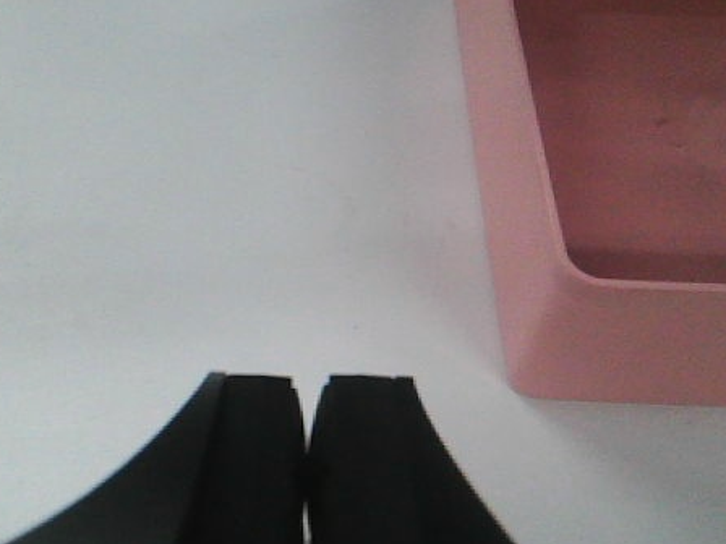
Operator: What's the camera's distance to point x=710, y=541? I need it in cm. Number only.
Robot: 31.2
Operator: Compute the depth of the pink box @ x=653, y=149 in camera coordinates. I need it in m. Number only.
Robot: 0.428
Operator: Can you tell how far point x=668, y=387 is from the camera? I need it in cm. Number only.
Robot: 32.5
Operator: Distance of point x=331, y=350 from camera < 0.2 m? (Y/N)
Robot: N
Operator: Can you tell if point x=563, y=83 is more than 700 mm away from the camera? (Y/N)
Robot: N
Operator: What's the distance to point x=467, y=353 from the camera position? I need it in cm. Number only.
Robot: 34.5
